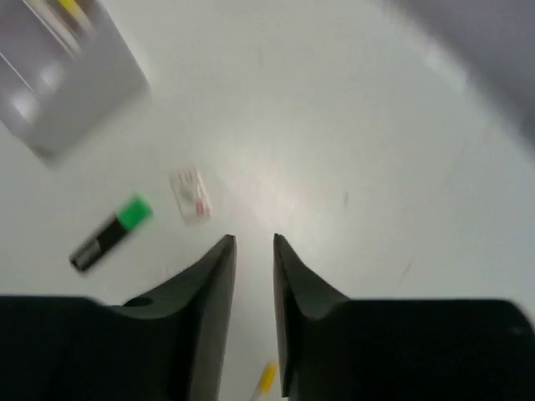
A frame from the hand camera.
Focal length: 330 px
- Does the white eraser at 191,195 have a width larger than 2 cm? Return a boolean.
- true
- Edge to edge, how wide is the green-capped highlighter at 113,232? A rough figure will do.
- 3 cm
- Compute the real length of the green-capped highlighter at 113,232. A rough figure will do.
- 11 cm
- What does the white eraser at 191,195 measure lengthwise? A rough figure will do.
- 7 cm
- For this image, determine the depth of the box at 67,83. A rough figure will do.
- 35 cm
